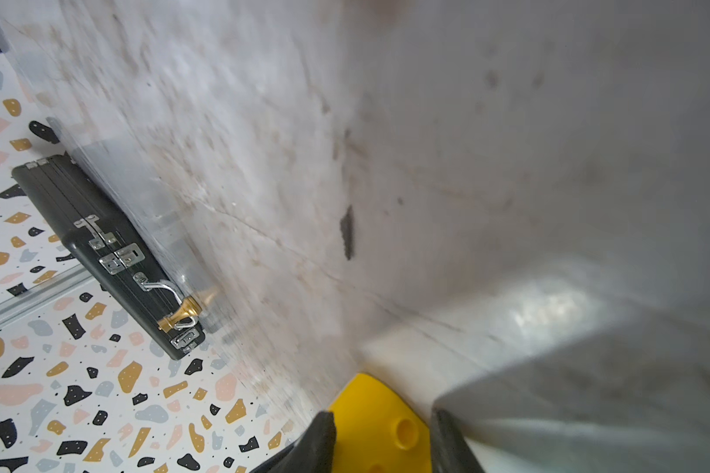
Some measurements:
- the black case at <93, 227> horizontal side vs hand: left
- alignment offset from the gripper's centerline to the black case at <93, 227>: left 35 centimeters; down 4 centimeters
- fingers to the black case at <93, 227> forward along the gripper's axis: 26 centimeters
